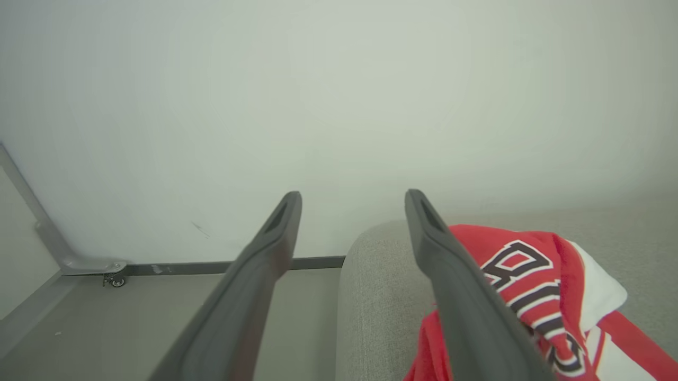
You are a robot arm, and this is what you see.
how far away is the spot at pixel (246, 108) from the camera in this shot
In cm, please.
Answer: About 62.1 cm from the camera.
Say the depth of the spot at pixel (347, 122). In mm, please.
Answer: Maybe 636 mm.
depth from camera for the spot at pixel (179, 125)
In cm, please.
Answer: Its depth is about 64.2 cm.
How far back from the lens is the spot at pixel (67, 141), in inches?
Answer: Maybe 26.1 in.
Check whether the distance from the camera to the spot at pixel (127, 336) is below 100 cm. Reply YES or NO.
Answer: YES
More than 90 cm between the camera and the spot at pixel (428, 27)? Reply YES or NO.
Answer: NO
